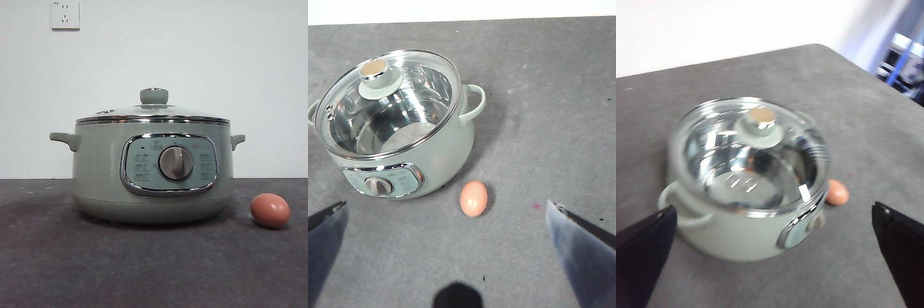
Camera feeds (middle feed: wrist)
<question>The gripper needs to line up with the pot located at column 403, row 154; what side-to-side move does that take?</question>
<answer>Left by 67 millimeters.</answer>
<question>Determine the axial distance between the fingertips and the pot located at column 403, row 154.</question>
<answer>Roughly 248 millimeters.</answer>
